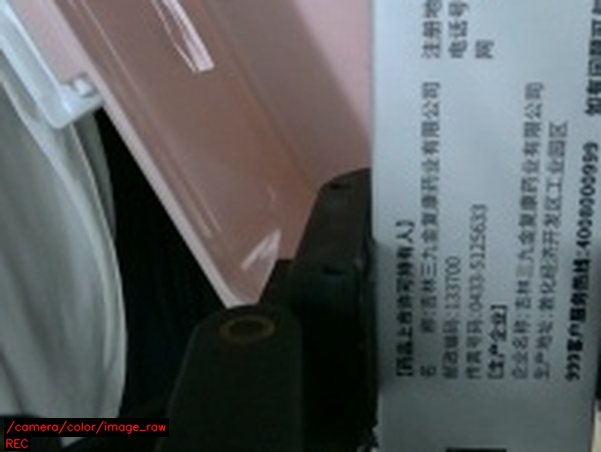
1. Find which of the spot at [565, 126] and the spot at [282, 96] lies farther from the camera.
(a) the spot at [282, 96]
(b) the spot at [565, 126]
(a)
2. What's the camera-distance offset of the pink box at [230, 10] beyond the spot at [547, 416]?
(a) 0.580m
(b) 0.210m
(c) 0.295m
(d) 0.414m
(b)
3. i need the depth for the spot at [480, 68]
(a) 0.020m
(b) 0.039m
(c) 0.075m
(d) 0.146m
(c)
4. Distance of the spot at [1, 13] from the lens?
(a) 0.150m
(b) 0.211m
(b)
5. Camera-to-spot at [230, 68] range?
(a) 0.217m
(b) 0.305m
(b)
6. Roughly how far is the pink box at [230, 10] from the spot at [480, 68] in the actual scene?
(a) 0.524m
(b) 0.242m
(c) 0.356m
(b)
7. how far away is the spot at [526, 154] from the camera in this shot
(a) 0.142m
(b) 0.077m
(b)
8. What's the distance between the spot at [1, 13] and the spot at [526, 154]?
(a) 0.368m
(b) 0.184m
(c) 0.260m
(b)
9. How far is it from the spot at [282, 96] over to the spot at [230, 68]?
0.026m
